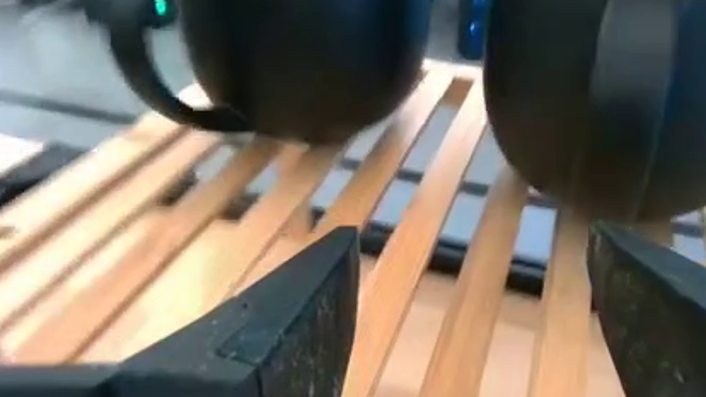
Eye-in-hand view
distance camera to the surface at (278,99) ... 21 cm
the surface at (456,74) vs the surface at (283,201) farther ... the surface at (456,74)
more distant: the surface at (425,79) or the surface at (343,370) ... the surface at (425,79)
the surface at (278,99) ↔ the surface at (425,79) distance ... 10 cm
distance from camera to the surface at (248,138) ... 24 cm
